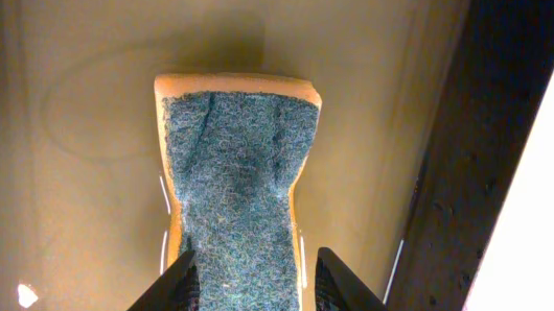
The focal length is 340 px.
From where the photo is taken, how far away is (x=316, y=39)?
0.125 m

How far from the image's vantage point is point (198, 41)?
0.119m

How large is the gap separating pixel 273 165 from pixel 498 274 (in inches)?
5.30

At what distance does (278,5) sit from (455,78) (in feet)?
0.238

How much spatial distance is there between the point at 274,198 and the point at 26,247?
0.104 m

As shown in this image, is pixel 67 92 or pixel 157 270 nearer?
pixel 67 92

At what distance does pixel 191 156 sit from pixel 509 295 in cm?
17.3

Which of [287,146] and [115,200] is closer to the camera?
[287,146]

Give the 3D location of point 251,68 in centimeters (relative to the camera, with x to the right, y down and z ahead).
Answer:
(-1.0, -3.2, 12.4)

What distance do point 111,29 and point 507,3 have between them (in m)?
0.133

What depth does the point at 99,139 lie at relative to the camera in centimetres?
12.4

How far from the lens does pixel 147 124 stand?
0.124 meters

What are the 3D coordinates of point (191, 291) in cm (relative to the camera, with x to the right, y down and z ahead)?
(-2.1, 3.4, 8.4)

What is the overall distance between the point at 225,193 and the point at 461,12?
0.360ft

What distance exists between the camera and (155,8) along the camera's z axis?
113 millimetres

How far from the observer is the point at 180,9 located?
4.52 inches

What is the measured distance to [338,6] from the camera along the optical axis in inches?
4.81

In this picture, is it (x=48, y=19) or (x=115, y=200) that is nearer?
(x=48, y=19)

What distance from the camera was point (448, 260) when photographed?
133 millimetres

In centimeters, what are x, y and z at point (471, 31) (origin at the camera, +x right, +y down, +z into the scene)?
(7.1, -4.5, 12.6)

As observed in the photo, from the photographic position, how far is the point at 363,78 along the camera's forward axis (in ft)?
0.432
